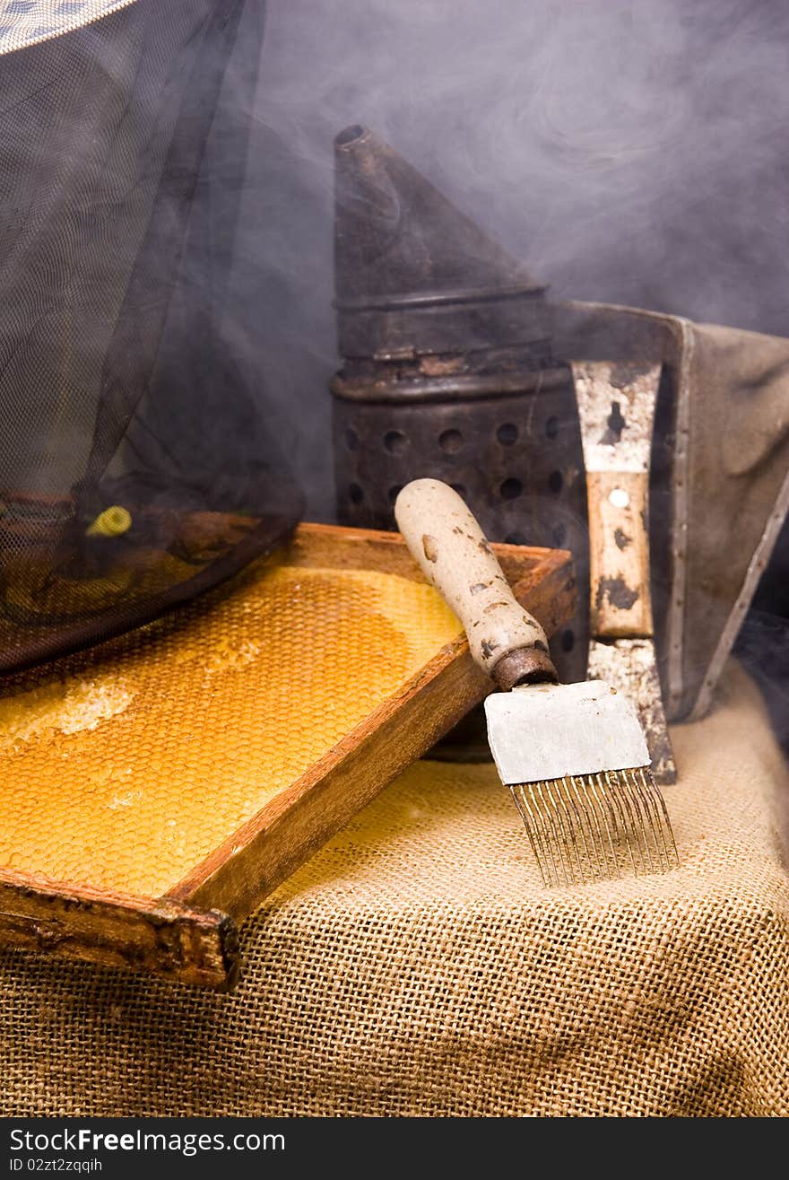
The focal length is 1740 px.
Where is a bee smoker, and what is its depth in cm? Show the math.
Position in the image: (449, 371)
Edges: (346, 131), (582, 674)
Span in pixels = sqrt((582 - 346)^2 + (674 - 131)^2) = 592 px
Physical span: about 29.5 cm
Distance from the camera = focal length * physical span / span in pixels = 1740 * 29.5 / 592 = 86.7 cm
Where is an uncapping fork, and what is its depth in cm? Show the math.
Position in the image: (541, 712)
Edges: (413, 483), (632, 872)
Span in pixels = sqrt((632 - 413)^2 + (872 - 483)^2) = 446 px
Physical span: about 17.6 cm
Distance from the camera = focal length * physical span / span in pixels = 1740 * 17.6 / 446 = 68.7 cm
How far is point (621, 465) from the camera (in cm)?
86.2
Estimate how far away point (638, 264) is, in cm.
104.4
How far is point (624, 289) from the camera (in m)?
1.05
